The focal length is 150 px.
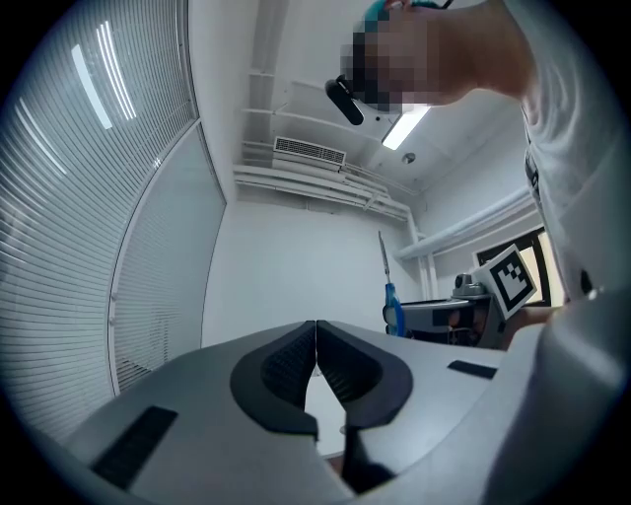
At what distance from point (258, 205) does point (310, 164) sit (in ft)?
3.053

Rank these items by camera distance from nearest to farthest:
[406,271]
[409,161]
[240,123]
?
[240,123]
[409,161]
[406,271]

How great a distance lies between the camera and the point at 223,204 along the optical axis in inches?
61.44

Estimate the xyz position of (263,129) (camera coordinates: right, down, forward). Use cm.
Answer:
(-73.5, -175.7, 172.3)

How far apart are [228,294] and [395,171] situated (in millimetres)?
3079

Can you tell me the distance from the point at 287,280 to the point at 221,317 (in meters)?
0.885

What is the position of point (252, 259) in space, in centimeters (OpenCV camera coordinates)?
(-77.0, 10.3, 176.6)

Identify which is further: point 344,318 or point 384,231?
point 384,231

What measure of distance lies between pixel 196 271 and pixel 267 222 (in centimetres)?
111.8

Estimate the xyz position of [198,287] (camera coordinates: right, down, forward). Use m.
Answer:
(-1.101, 0.341, 1.181)

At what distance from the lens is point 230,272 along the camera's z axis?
1.627m

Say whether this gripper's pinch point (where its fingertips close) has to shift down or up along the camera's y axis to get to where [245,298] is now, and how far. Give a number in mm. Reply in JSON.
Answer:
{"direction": "down", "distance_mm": 489}

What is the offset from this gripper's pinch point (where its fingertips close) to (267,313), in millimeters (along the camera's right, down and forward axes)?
(-556, 662, 1501)

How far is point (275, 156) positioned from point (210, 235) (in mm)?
1182

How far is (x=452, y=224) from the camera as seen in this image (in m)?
1.695

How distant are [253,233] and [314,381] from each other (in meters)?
1.746

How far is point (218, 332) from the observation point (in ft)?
4.458

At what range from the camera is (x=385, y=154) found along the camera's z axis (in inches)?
70.73

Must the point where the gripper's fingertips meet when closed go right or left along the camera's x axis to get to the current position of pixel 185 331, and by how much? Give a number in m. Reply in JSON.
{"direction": "left", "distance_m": 1.085}

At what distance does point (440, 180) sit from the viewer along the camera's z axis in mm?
1897

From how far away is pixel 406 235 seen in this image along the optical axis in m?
2.654

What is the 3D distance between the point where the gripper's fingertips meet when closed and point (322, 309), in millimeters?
1832

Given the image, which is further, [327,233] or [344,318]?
[327,233]

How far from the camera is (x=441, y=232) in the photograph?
1.650 meters

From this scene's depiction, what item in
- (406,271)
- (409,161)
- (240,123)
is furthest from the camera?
(406,271)

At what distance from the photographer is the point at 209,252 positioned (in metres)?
1.380

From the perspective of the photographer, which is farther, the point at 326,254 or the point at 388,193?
the point at 388,193
